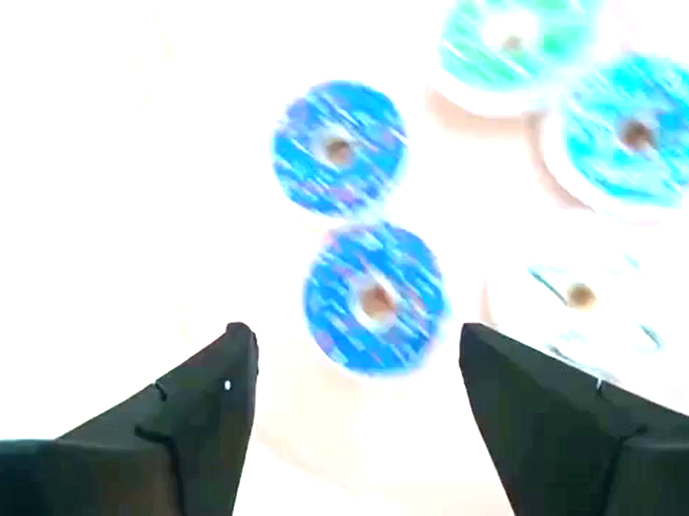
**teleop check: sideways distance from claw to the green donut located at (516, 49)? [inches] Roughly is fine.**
2 inches to the right

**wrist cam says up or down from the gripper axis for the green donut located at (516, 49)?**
Up

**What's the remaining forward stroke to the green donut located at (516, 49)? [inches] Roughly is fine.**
2 inches

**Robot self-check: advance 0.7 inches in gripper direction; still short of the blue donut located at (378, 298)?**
Yes

